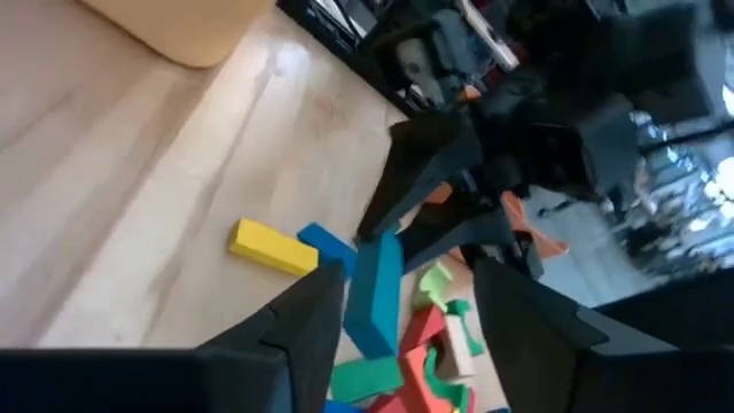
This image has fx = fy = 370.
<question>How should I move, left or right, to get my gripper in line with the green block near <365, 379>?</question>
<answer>left</answer>
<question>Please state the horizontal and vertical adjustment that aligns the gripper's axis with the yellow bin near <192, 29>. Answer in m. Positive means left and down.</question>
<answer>0.165, -0.089</answer>
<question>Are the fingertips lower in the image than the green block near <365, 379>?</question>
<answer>no</answer>
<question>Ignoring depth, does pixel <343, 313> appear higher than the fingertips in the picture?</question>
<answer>no</answer>
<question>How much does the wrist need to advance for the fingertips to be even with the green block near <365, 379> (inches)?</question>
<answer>5.3</answer>
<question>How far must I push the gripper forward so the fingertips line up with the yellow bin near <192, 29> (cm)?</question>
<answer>25.7</answer>
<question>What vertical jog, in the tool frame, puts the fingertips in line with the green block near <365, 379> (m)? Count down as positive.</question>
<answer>0.178</answer>
